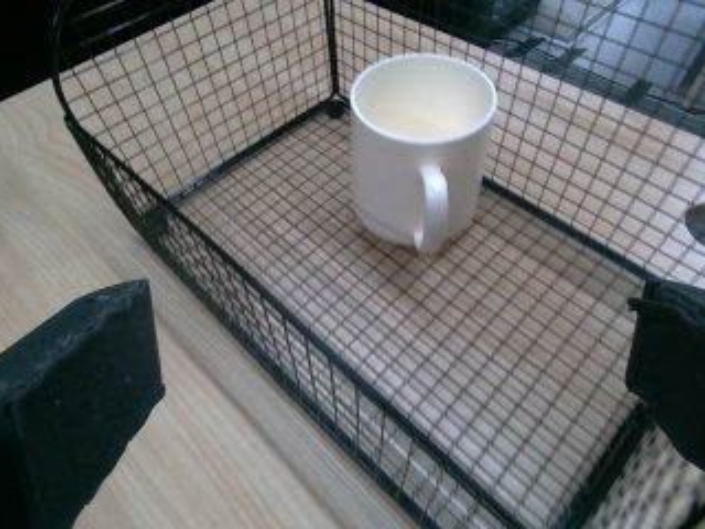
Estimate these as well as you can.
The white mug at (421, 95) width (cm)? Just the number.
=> 7.2
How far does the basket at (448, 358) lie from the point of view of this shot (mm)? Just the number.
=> 272
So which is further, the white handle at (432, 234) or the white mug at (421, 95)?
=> white mug
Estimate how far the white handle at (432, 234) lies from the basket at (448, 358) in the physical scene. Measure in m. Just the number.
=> 0.072
